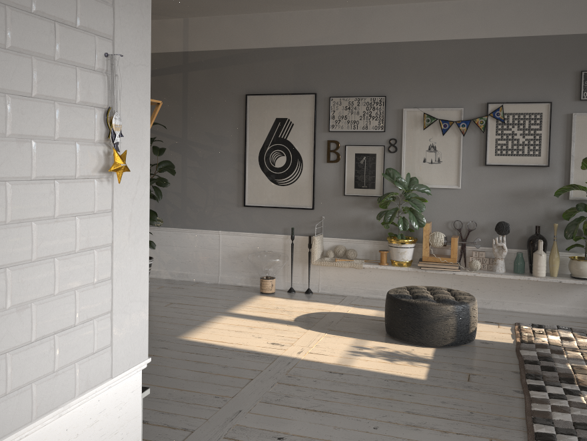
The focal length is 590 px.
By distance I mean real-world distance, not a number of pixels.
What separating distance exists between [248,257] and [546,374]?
317 centimetres

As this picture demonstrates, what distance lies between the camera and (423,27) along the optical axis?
578 cm

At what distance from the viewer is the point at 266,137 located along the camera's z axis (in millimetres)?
6394

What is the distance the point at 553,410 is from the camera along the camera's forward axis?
132 inches

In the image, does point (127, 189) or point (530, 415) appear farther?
point (530, 415)

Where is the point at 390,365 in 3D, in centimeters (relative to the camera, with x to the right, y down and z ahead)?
(67, 100, 411)

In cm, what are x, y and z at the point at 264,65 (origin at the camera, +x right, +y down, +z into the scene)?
(-31, -169, 635)

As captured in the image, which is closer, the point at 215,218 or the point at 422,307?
the point at 422,307

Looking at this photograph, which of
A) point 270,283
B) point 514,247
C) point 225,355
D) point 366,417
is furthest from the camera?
point 270,283

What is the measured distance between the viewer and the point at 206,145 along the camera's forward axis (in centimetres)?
666

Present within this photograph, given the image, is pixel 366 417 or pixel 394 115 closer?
pixel 366 417

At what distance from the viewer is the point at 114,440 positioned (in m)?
2.23

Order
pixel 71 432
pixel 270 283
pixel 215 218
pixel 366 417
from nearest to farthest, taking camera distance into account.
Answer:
pixel 71 432 < pixel 366 417 < pixel 270 283 < pixel 215 218

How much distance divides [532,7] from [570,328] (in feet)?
9.67

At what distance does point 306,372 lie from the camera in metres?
3.96

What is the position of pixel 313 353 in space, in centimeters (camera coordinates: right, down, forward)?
(15, 97, 434)

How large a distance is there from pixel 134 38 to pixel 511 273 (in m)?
4.46

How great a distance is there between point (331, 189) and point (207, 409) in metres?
3.32

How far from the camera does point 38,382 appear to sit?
180 centimetres

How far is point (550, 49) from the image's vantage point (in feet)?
17.8

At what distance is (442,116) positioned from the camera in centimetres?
578

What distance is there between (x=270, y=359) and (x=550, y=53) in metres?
3.82

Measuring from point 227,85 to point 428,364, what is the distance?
3828 millimetres
